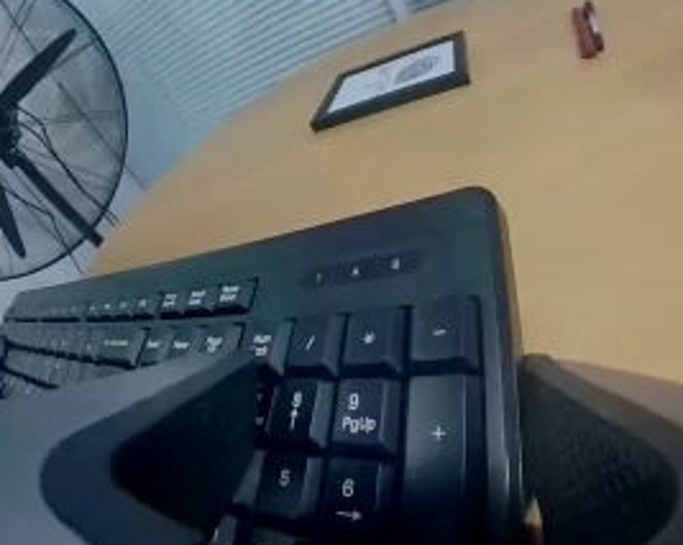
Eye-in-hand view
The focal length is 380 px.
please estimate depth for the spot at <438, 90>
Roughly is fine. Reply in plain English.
I'd say 37 centimetres.

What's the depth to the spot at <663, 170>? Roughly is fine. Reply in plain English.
Approximately 18 centimetres.

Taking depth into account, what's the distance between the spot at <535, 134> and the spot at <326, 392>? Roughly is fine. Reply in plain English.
~26 centimetres

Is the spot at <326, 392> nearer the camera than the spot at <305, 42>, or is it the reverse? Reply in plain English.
The spot at <326, 392> is closest.

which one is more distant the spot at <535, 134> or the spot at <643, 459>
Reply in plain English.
My answer is the spot at <535, 134>.

